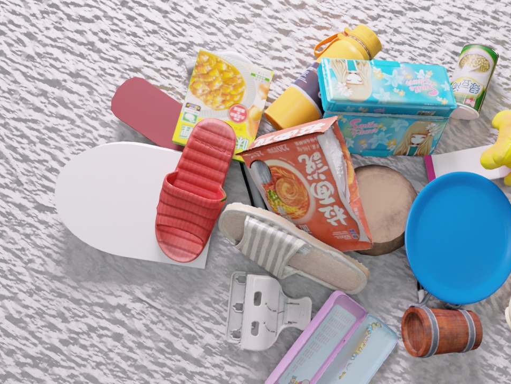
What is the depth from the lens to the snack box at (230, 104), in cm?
83.6
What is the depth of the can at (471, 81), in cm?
86.8
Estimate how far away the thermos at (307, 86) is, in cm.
85.5
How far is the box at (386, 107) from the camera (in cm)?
81.5
